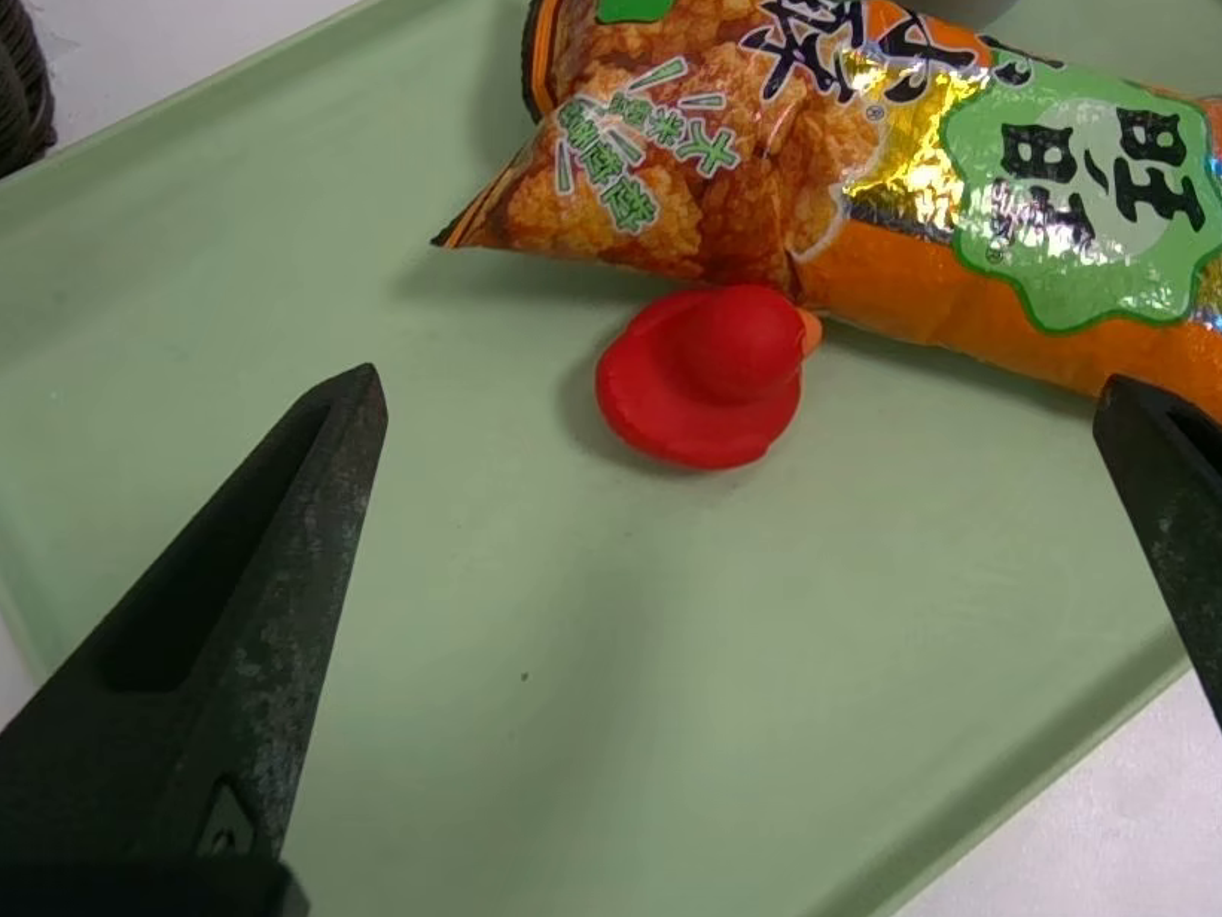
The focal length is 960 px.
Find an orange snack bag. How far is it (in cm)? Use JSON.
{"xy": [902, 183], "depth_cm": 21.4}
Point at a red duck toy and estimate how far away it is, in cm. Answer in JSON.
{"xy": [704, 374], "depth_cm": 21.7}
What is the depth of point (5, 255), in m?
0.254
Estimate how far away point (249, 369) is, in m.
0.248
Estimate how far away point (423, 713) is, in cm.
22.2
